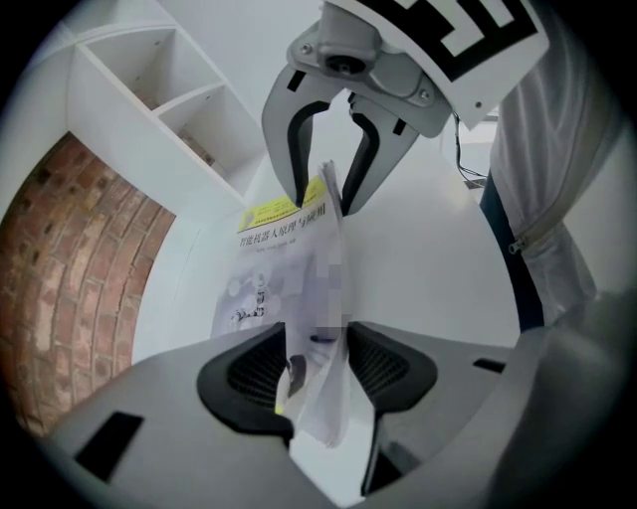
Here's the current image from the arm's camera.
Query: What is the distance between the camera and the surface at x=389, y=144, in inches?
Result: 3.3 in.
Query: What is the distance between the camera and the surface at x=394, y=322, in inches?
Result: 4.3 in.
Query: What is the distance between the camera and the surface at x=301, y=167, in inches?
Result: 4.2 in.
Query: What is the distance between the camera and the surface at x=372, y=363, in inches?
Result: 2.5 in.
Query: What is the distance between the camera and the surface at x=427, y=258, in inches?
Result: 4.7 in.
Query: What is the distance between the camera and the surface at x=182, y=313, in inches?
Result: 9.2 in.
